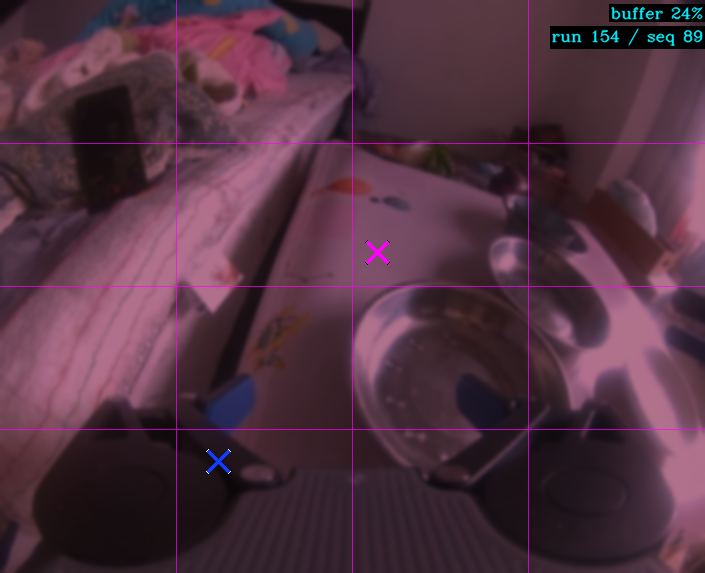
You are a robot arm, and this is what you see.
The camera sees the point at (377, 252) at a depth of 376 millimeters.
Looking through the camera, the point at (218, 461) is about 62 millimeters away.
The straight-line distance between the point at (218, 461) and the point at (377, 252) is 331 millimeters.
